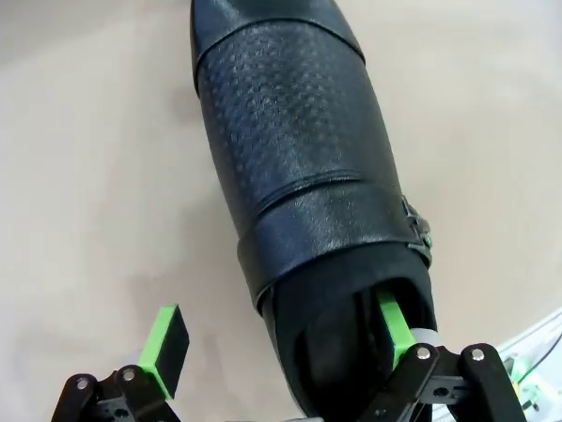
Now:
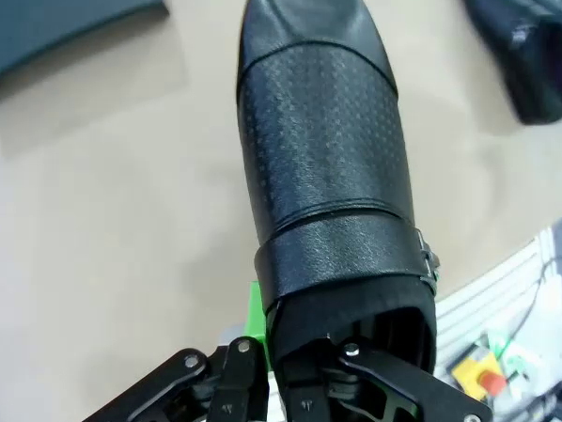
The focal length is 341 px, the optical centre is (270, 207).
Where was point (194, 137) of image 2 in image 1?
hidden
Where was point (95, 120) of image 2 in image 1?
[77, 37]
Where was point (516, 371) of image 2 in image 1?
[529, 401]
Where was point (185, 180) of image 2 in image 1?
hidden
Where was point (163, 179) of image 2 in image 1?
[181, 149]
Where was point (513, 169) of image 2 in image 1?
out of view
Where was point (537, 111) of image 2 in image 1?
out of view
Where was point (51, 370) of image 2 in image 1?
[8, 390]
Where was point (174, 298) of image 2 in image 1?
hidden
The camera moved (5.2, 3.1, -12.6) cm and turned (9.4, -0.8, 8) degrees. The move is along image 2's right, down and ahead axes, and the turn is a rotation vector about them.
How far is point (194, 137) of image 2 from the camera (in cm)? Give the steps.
In image 1: hidden, so can't triangulate
Depth ~ 30.7 cm
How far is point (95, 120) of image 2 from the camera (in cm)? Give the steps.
In image 1: (77, 37)
Lens distortion: too large to triangulate
Depth ~ 29.3 cm
